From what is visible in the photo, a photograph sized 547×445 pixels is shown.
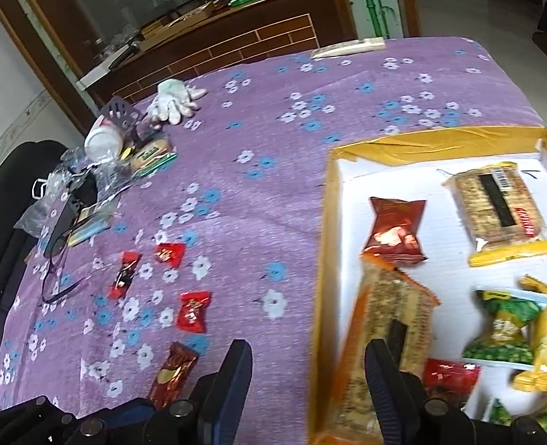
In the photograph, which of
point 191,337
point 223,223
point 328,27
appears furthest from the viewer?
point 328,27

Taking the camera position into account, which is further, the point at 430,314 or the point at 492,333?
the point at 430,314

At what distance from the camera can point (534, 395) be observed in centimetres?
12.9

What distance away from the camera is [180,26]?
1.024 m

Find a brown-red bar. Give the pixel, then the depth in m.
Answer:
(173, 373), 0.241 m

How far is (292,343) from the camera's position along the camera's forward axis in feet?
0.767

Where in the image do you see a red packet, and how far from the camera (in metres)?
(394, 230), 0.227 metres

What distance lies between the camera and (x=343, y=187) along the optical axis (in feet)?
1.020

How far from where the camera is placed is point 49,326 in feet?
1.222

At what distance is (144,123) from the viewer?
58.2cm

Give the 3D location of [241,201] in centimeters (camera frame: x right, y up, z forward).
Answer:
(-3.6, 2.4, 35.9)

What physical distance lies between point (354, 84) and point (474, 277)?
0.354 m

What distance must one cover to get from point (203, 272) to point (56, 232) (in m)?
0.414

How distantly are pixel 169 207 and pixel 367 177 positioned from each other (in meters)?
0.255

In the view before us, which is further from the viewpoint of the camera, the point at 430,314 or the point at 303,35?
the point at 303,35

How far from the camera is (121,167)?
49.8 cm

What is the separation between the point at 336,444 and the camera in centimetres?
14.6

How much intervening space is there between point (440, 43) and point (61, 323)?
79.6cm

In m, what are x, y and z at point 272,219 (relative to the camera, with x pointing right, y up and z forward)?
(-0.001, 0.003, 0.322)

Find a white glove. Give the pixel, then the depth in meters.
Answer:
(173, 97), 0.588 meters
